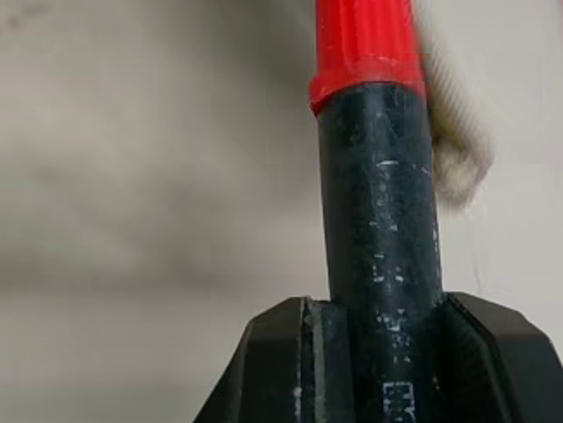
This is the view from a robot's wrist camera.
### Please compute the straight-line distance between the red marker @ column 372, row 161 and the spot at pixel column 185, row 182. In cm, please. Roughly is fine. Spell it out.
Eleven centimetres.

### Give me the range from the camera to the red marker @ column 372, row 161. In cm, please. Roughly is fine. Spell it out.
Nine centimetres.

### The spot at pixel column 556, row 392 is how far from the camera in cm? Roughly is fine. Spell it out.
Seven centimetres.

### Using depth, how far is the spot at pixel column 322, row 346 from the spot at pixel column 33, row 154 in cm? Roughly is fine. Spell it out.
Twelve centimetres.

